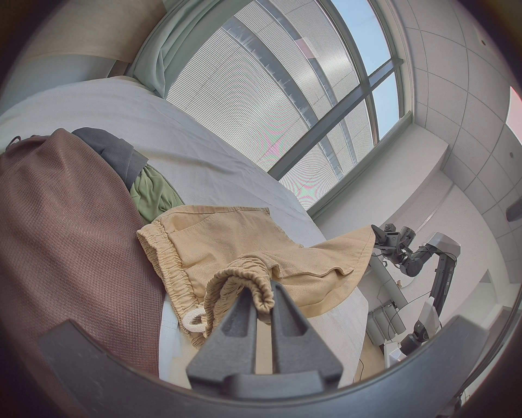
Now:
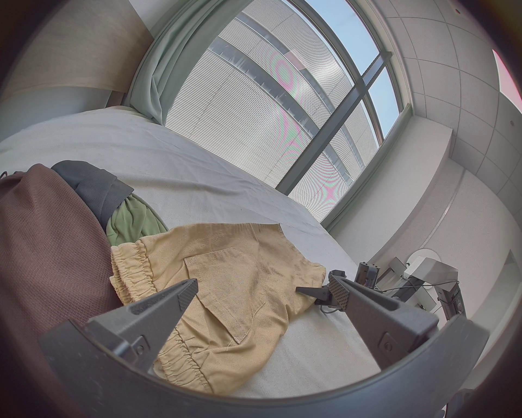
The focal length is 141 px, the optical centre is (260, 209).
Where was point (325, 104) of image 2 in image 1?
[328, 96]
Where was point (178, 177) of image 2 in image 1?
[182, 151]
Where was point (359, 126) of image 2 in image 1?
[357, 124]
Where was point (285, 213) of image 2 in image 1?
[275, 197]
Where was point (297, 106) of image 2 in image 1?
[300, 93]
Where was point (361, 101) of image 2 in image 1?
[364, 100]
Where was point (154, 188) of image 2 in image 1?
[163, 160]
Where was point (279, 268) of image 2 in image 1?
[267, 241]
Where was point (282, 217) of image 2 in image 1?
[272, 199]
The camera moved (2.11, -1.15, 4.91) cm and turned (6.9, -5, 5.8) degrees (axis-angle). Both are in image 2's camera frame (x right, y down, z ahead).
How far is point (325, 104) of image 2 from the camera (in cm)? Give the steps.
Match in image 1: (328, 96)
Lens distortion: too large to triangulate
Depth by eye ≈ 118.6 cm
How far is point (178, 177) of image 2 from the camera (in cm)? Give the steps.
Match in image 1: (182, 151)
Lens distortion: too large to triangulate
Depth by eye ≈ 37.7 cm
